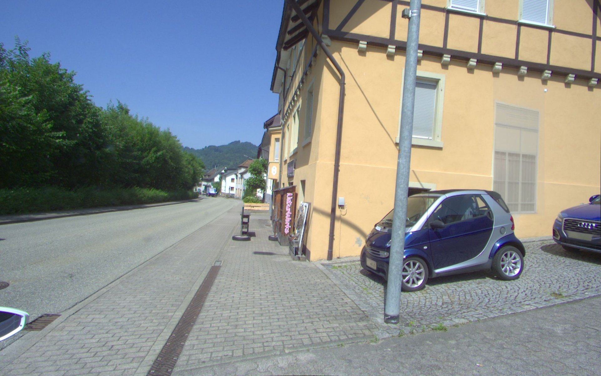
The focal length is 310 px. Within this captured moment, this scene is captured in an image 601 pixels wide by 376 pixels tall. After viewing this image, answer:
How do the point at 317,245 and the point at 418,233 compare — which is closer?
the point at 418,233

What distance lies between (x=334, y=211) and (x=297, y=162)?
413 centimetres

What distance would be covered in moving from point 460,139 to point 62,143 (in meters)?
20.5

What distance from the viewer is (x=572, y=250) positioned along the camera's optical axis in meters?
6.87

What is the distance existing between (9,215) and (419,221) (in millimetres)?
16613

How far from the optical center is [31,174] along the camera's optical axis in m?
17.1

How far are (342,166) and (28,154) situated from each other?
17.9 metres

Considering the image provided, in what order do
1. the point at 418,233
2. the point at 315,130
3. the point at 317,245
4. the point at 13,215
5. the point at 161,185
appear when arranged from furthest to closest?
the point at 161,185
the point at 13,215
the point at 315,130
the point at 317,245
the point at 418,233

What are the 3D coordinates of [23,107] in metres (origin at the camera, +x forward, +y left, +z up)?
(13.76, 12.43, 3.70)

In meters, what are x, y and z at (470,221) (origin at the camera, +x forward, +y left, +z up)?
(5.13, -2.83, -0.45)

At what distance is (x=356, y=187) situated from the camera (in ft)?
24.8

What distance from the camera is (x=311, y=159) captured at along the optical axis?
8.44 meters

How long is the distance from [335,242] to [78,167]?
77.4ft

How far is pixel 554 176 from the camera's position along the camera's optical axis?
8542 millimetres

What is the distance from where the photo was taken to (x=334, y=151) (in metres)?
7.49

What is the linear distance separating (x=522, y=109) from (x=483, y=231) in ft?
17.0

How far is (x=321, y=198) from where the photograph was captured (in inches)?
293

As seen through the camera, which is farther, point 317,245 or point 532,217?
point 532,217

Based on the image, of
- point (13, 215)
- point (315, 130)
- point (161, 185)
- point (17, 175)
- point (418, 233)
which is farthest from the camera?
point (161, 185)

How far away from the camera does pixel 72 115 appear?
20.3 m

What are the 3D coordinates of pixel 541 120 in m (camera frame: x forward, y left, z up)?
(8.40, -6.59, 1.93)

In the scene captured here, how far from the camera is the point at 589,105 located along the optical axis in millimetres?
8637
